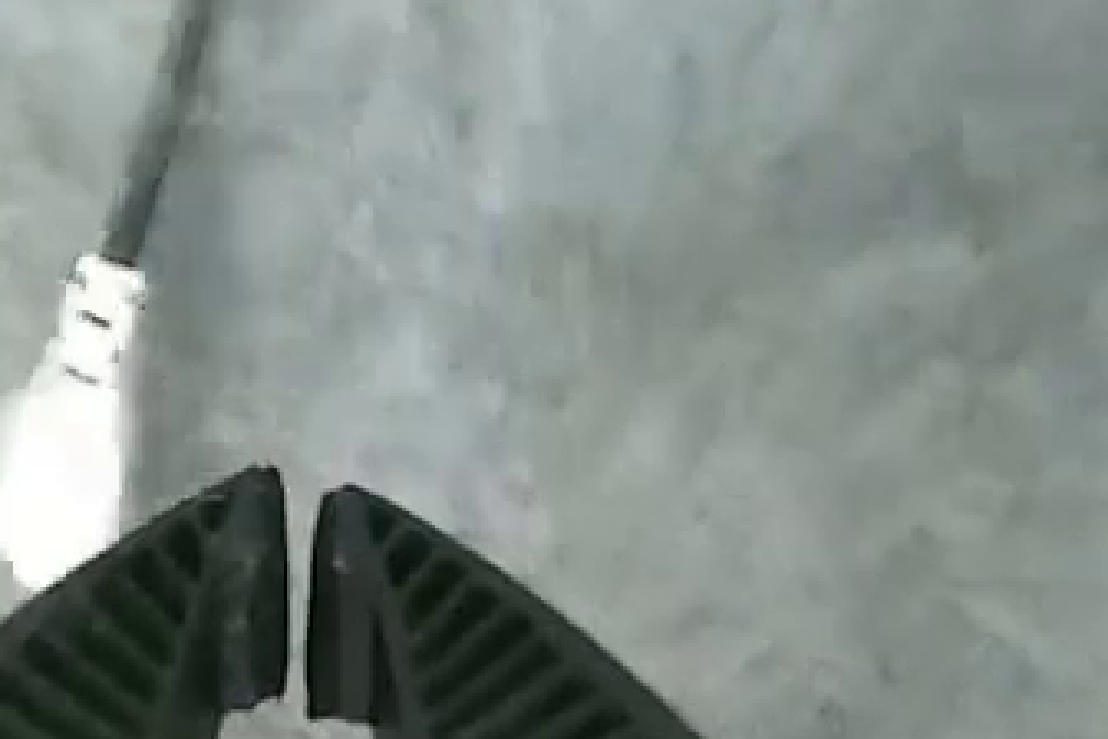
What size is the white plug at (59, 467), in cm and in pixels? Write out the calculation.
Real size ≈ 4.0 cm
Opposite edges: (9, 563), (141, 316)
Size in pixels = √((141 − 9)² + (563 − 316)²) = 280 px
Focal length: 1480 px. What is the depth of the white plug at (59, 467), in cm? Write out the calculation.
Depth = focal length × real size ÷ size in pixels = 1480 × 4.0 ÷ 280 = 21.1 cm
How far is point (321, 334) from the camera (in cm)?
20.7
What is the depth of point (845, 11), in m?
0.207
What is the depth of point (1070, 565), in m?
0.234
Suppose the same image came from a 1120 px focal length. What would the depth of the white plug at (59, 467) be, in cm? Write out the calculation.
Depth = focal length × real size ÷ size in pixels = 1120 × 4.0 ÷ 280 = 16.0 cm
